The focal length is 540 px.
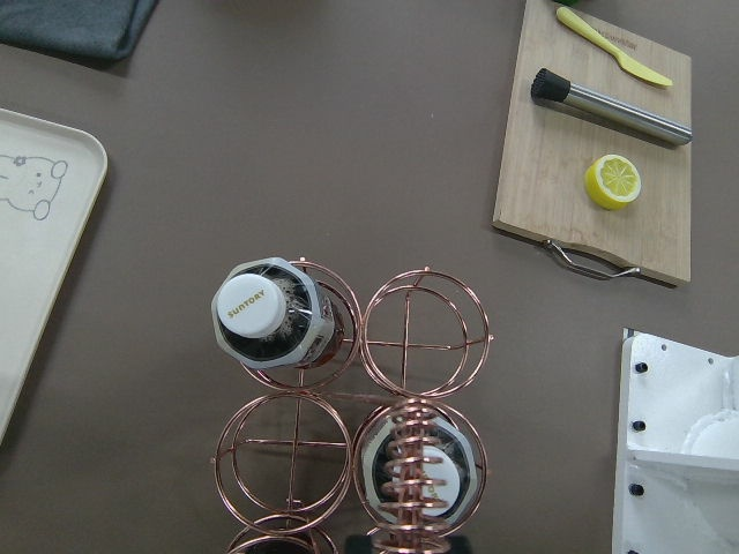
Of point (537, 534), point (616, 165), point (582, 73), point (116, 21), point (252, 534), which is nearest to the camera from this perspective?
point (252, 534)

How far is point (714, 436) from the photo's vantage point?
54.5 cm

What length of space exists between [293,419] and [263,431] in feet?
0.089

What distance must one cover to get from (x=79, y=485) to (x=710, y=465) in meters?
0.522

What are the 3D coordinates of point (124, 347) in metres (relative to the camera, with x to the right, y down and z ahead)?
(-0.209, 0.058, 0.457)

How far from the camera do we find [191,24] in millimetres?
564

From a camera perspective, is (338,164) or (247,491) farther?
(338,164)

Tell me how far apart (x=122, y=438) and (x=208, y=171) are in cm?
25.3

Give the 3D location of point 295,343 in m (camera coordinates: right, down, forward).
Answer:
(-0.044, 0.037, 0.317)

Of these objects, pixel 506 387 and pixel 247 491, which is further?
pixel 506 387

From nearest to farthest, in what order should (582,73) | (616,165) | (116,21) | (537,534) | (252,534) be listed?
(252,534)
(537,534)
(116,21)
(616,165)
(582,73)

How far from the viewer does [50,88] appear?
508mm

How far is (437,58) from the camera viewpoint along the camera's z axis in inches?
24.74

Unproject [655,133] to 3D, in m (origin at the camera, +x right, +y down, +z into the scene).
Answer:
(0.339, -0.175, 0.638)

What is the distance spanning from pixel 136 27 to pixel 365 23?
246mm

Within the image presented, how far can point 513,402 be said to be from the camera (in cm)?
52.5

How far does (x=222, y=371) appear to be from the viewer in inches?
18.53

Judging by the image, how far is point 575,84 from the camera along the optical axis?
0.613m

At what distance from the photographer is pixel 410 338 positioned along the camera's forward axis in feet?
1.705

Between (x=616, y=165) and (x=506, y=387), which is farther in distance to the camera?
(x=616, y=165)

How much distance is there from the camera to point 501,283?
22.08 inches

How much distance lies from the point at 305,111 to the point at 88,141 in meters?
0.211

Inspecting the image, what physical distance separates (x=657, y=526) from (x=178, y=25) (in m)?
0.691
